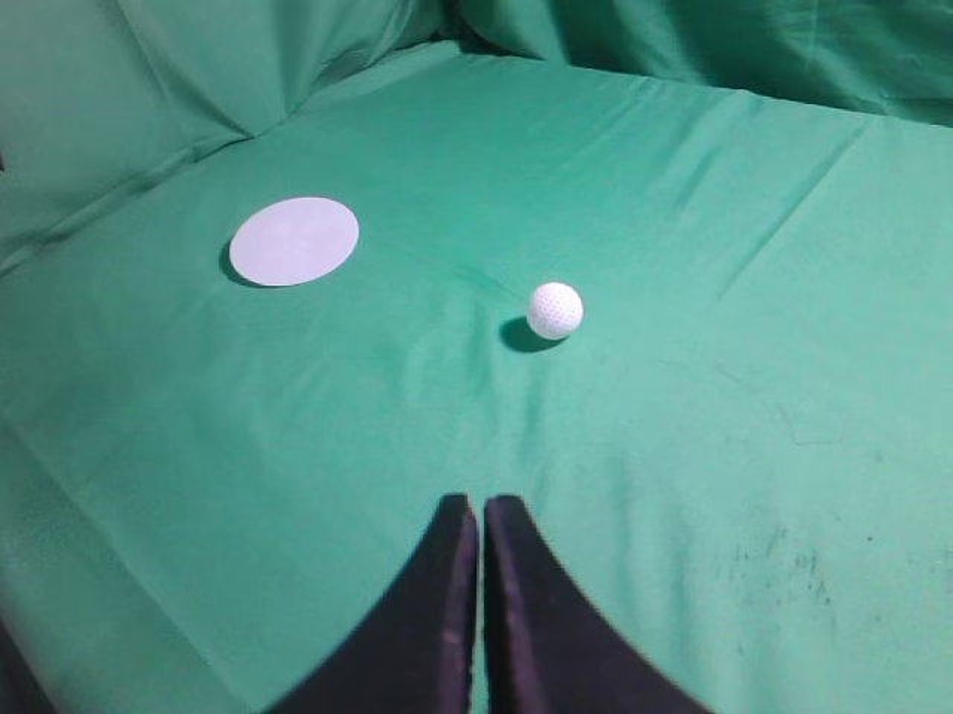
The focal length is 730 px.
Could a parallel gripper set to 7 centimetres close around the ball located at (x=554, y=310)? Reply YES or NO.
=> YES
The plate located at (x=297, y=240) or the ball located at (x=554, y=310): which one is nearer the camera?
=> the ball
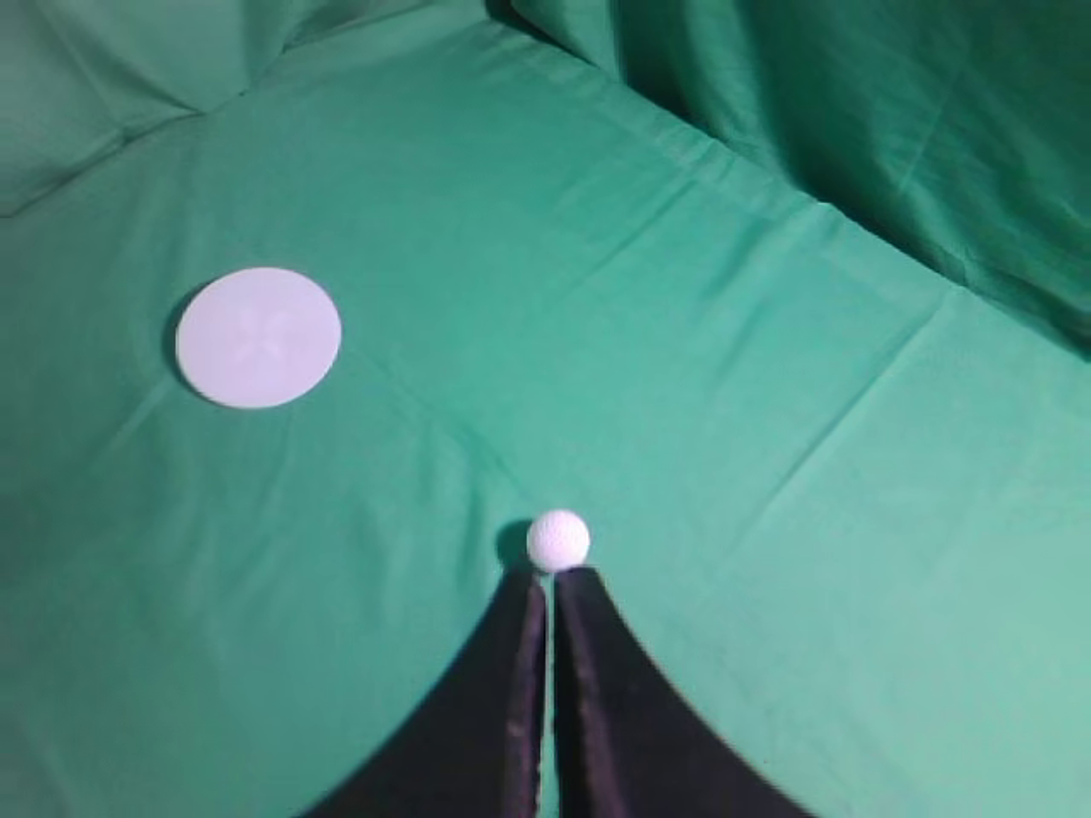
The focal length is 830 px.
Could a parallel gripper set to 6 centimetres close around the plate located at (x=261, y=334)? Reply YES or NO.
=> NO
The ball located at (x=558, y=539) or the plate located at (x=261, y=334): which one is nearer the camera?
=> the ball
